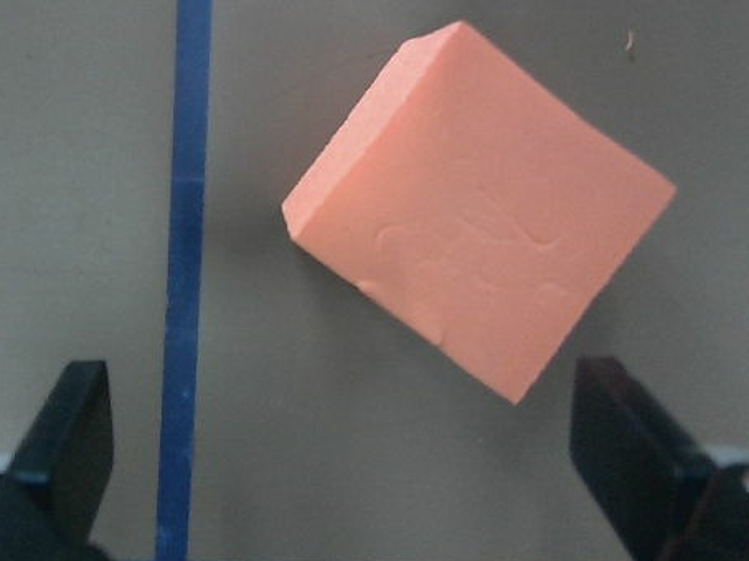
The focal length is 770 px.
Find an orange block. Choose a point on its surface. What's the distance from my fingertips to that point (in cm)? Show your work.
Where the fingertips would meet: pixel (339, 382), depth ≈ 15.9 cm
Orange block: pixel (474, 207), depth ≈ 16.7 cm
Forward = object depth - fingertip depth = 16.7 - 15.9 = 0.8 cm
Right of the fingertips ≈ 3.0 cm
Down from the fingertips ≈ -3.6 cm
Total distance = √(forward² + right² + down²) = √(0.8² + 3.0² + (-3.6)²) = 4.8 cm
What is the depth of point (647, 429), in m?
0.117
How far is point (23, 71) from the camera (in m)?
0.220
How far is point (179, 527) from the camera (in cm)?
23.5
